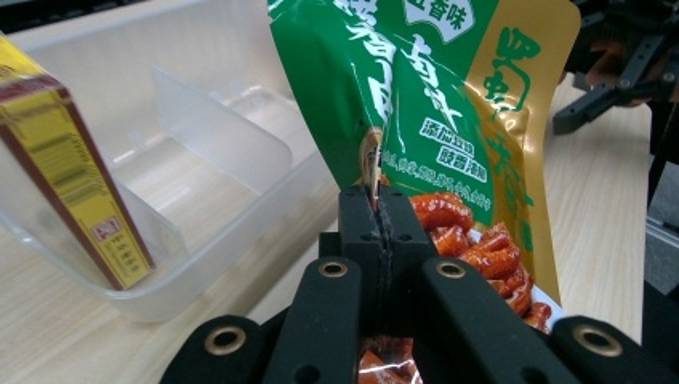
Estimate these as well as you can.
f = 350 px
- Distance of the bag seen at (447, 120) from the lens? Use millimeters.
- ~143 millimeters
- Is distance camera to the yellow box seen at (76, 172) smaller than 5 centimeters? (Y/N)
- N
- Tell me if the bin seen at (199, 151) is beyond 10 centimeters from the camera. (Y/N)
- Y
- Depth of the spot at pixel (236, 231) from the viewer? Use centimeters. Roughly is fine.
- ~18 centimeters
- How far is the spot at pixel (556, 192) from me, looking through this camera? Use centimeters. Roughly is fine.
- ~30 centimeters
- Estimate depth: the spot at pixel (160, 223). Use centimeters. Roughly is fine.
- ~16 centimeters
